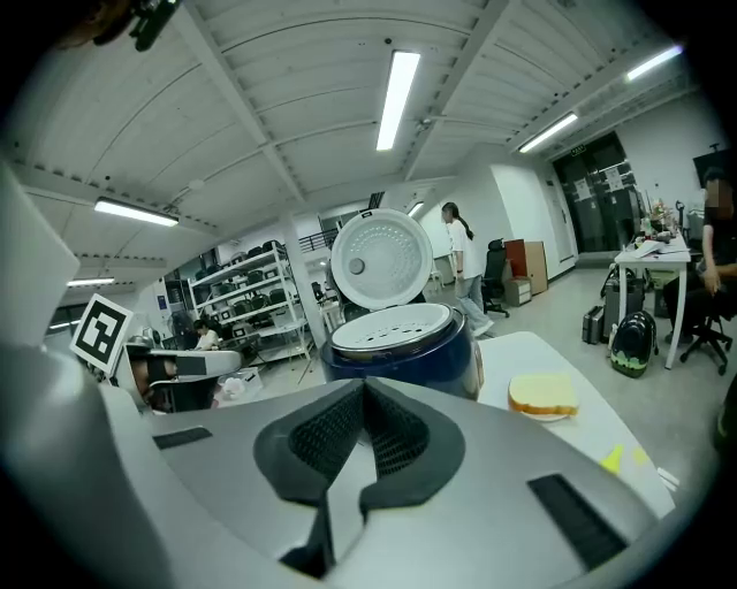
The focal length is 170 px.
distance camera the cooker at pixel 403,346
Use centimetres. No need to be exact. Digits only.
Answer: 25
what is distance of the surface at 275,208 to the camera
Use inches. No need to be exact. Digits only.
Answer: 116
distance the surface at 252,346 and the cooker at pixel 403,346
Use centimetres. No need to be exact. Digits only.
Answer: 335
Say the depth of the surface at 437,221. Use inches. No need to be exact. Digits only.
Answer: 169
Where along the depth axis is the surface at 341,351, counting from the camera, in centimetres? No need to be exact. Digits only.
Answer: 29
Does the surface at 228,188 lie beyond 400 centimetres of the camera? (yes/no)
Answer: No.
